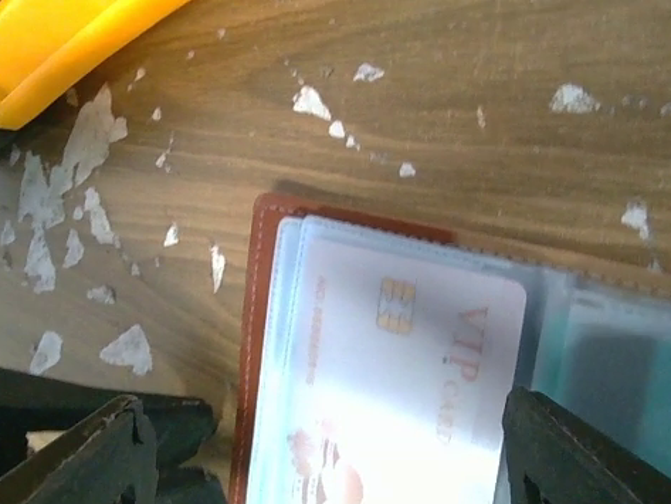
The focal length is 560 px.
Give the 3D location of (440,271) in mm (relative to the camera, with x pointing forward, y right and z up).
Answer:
(117, 22, -4)

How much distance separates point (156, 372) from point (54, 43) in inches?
4.36

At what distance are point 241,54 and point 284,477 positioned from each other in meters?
0.119

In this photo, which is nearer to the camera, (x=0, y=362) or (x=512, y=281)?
(x=512, y=281)

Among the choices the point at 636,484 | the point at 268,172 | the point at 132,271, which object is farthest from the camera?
the point at 132,271

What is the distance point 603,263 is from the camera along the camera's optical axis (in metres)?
0.106

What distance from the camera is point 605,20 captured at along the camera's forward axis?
0.104 metres

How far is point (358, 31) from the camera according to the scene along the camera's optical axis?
0.137m

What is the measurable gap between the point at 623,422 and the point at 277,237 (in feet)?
0.288

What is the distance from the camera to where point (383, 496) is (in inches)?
5.03

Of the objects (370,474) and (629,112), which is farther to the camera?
(370,474)

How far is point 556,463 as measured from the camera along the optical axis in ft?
0.264

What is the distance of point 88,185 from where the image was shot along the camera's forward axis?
216 millimetres

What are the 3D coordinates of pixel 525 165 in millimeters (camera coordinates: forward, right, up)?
(114, 39, 18)

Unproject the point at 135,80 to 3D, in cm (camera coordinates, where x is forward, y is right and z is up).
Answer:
(19.4, -7.1, 6.1)

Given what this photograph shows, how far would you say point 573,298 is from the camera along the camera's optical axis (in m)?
0.101

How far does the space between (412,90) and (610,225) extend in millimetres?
53

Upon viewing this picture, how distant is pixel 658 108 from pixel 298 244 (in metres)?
0.082

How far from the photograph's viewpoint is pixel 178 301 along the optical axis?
185 millimetres

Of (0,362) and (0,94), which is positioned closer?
(0,94)

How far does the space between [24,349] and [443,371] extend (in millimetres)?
220

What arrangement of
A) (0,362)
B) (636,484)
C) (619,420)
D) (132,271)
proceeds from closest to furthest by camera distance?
(636,484), (619,420), (132,271), (0,362)

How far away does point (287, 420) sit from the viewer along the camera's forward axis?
0.475ft
